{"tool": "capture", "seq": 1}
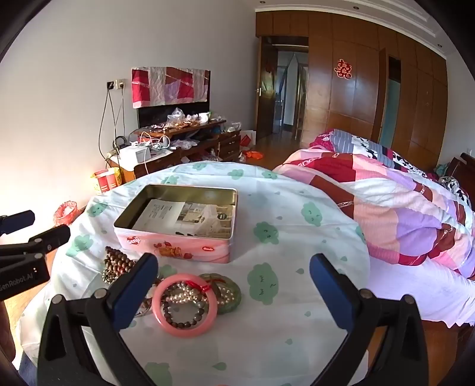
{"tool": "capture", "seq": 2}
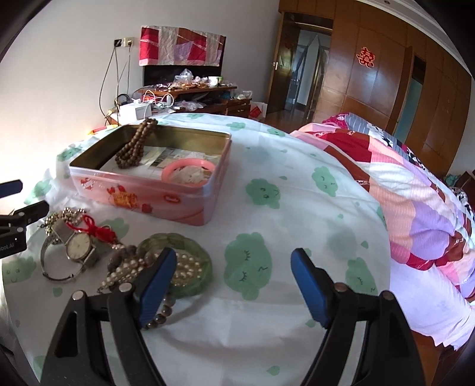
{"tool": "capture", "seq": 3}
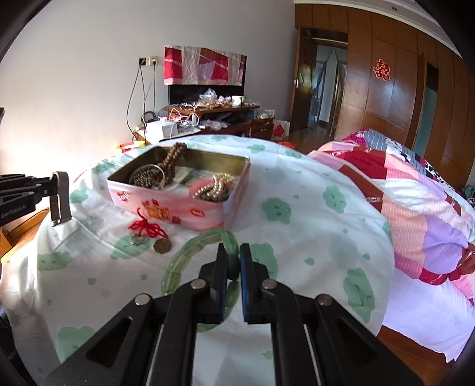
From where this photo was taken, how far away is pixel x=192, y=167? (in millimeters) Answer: The depth is 359 millimetres.
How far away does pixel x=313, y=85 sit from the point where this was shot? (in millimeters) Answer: It's about 3031 millimetres away.
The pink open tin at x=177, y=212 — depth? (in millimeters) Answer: Depth: 218 millimetres.
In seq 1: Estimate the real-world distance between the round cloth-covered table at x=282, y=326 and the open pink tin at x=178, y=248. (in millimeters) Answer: The distance is about 180 millimetres.
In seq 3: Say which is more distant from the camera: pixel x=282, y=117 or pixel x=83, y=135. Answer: Pixel x=282, y=117 is the more distant one.
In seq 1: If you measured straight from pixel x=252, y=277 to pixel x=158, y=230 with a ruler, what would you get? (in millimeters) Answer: Roughly 188 millimetres.
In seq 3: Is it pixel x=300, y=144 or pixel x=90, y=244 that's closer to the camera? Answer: That's pixel x=90, y=244.
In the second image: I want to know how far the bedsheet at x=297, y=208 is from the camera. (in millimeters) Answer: 218 millimetres.
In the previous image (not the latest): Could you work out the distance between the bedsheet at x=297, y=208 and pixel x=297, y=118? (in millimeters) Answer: Around 3851 millimetres, point to point.
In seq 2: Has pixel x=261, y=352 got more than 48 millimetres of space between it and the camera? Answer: yes
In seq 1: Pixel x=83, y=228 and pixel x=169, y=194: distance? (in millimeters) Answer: Best guess: 207 millimetres.
